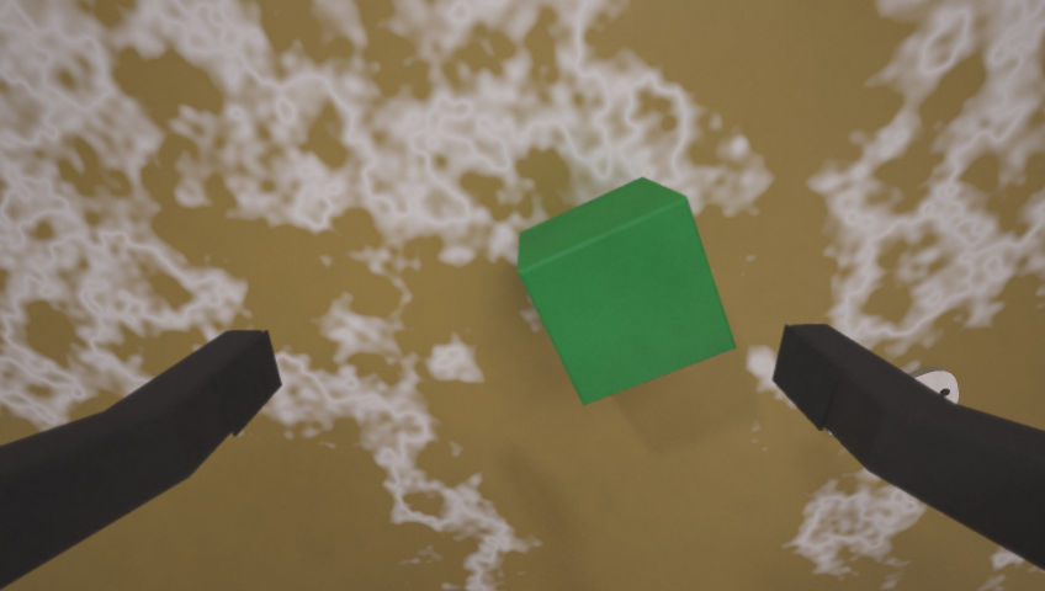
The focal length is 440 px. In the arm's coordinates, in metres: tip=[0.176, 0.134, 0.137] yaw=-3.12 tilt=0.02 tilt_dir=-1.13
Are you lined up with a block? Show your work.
Block: pixel (624, 288)
Where the gripper would land: (526, 263)
Error right in the image ≈ 0.025 m
Error up in the image ≈ 0.007 m (as if seen from straight overhead; perspective puts the point's pixel below the landing spot)
Image right, in the arm's axes = (cos(yaw), sin(yaw)) = (cos(-3.12), sin(-3.12)) = (-1.000, -0.022)
Image up, in the arm's axes = (-sin(yaw), cos(yaw)) = (0.022, -1.000)
Move = error right × image right + error up × image up = 0.025 × (-1.000, -0.022) + 0.007 × (0.022, -1.000) = (-0.025, -0.008) m
New position = tip + move = (0.176, 0.134) + (-0.025, -0.008) = (0.151, 0.126) m
Length of the move = √((-0.025)² + (-0.008)²) = 0.026 m
Lined up (within 0.02 m)? 0.026 ≥ 0.02, so no
